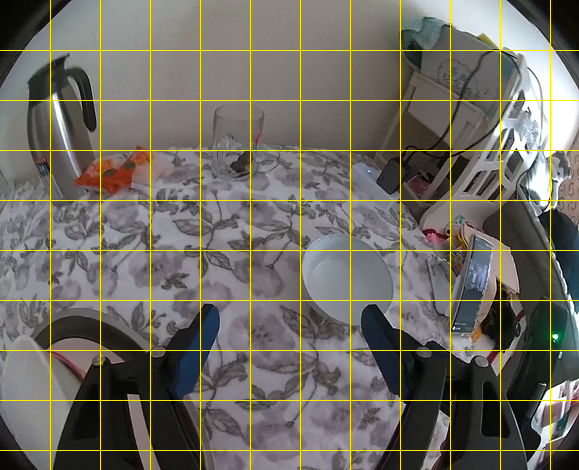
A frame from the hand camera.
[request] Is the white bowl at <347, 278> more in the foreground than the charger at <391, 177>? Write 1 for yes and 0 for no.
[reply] 1
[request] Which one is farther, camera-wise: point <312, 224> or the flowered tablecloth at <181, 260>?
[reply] point <312, 224>
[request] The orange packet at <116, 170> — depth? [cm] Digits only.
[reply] 27.6
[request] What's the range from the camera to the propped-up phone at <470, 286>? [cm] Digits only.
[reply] 26.3
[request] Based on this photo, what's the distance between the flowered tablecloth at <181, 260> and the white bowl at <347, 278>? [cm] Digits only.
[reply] 21.2
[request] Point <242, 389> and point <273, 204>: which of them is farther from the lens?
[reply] point <273, 204>
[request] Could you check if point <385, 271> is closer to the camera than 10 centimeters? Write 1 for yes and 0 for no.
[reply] 0
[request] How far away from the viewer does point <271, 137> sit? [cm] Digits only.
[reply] 47.3
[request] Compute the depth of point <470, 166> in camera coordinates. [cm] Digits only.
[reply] 27.9
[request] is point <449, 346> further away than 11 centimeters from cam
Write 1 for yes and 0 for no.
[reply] 1
